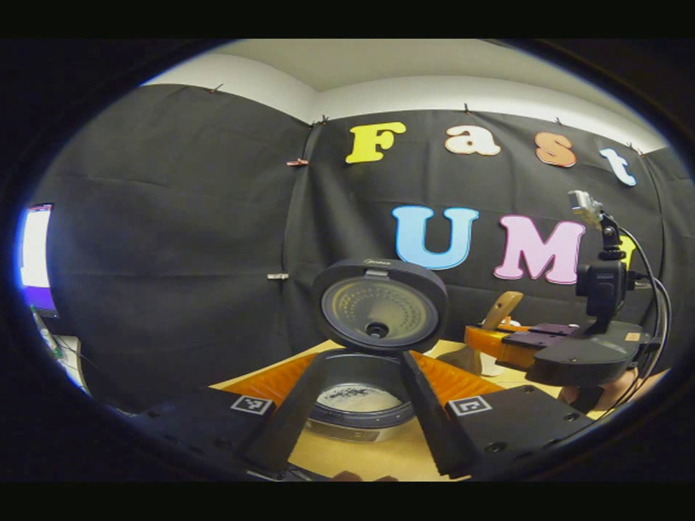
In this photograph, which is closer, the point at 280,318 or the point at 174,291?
the point at 174,291

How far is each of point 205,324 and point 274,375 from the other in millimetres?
1003

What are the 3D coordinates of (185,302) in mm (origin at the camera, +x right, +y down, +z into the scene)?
(-689, 196, 788)

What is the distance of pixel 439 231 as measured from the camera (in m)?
0.837

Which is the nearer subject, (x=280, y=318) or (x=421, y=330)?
(x=421, y=330)

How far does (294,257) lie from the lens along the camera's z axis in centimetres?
117.5

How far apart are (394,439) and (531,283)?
0.790 metres

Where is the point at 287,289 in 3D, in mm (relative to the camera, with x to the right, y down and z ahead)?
(-330, 179, 1216)

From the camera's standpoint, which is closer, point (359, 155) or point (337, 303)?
point (337, 303)

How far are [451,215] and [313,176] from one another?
691mm

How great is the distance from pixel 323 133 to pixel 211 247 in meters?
0.857

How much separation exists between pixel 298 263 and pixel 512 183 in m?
1.080

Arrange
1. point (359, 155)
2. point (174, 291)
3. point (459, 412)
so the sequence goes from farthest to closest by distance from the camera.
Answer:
1. point (359, 155)
2. point (174, 291)
3. point (459, 412)

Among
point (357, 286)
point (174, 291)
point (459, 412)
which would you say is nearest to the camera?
point (459, 412)

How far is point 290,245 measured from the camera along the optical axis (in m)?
1.164

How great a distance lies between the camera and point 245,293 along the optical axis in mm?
1043

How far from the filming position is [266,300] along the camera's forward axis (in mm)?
1140

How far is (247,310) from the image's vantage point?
1.057 meters

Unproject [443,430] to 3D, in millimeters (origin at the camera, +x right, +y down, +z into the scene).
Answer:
(34, 73, 58)

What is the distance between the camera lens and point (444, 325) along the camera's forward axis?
1.153 ft

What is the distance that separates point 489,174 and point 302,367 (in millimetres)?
956

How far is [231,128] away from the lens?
795 mm

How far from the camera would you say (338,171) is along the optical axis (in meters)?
1.027
